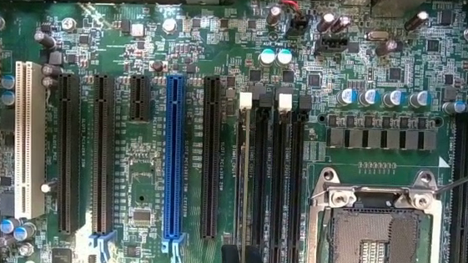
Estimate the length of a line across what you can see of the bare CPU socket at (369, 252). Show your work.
Real span ≈ 5.0 cm
Opposite edges: (330, 247), (415, 258)
Apparent span = √((415 − 330)² + (258 − 247)²) = 86 px
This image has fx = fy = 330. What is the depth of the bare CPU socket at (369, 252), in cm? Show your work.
Distance from the camera = focal length × real span / apparent span = 330 × 5.0 / 86 = 19.2 cm
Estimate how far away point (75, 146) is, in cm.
18.8
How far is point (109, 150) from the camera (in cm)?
18.6
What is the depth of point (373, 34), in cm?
18.3
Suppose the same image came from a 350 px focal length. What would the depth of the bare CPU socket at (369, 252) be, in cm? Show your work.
Distance from the camera = focal length × real span / apparent span = 350 × 5.0 / 86 = 20.3 cm
